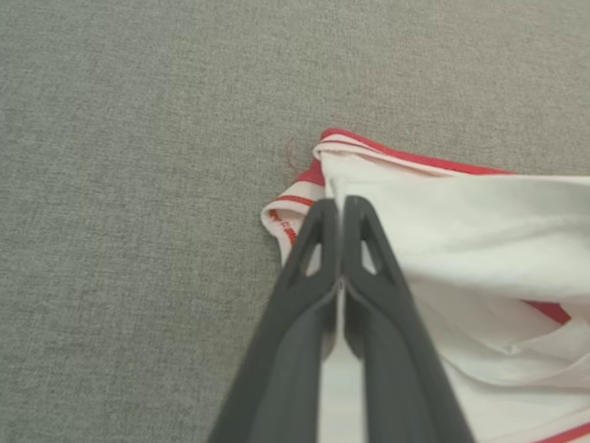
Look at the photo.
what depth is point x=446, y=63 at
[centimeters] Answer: 27.5 cm
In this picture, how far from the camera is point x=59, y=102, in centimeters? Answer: 22.3 cm
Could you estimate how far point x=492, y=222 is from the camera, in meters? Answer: 0.149 m
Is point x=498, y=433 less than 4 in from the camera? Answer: no
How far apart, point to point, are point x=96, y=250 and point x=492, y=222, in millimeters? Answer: 142 mm
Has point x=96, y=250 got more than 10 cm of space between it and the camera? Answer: yes
